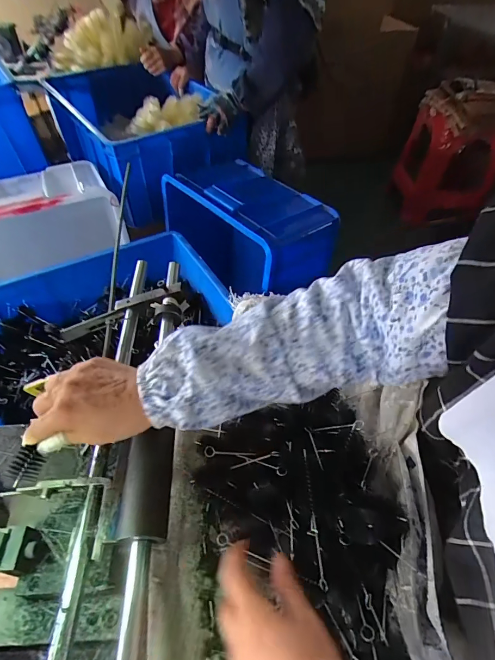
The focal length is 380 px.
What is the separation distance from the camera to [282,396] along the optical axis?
327 millimetres

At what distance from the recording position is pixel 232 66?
0.99 m

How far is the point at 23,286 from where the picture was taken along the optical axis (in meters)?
0.81

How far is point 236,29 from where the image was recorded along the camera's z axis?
872 millimetres

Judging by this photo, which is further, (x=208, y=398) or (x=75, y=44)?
(x=75, y=44)

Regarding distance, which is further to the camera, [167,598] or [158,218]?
[158,218]

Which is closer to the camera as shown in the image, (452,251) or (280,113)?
(452,251)

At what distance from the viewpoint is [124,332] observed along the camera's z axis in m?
0.47

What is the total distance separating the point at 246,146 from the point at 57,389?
91.1 cm

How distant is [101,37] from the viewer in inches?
46.49

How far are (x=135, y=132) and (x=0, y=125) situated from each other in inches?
12.48

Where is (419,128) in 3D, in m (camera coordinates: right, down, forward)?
(0.819, -0.959, 1.785)

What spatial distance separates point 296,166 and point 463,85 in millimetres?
1079

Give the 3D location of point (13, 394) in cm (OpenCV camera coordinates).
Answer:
(-43.9, 12.2, 70.4)

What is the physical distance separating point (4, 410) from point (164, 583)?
0.52 meters

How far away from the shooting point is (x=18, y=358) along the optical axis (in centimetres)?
74.6

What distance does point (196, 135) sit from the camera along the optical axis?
3.109 feet

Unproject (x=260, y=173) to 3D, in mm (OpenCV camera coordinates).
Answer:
(34, -410, 985)

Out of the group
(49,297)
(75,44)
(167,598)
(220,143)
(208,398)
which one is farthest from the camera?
(75,44)

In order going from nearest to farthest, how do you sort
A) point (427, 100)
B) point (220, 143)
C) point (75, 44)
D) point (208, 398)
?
point (208, 398), point (220, 143), point (75, 44), point (427, 100)

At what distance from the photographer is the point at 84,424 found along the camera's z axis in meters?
0.30

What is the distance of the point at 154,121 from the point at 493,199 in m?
2.17

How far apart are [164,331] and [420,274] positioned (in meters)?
0.30
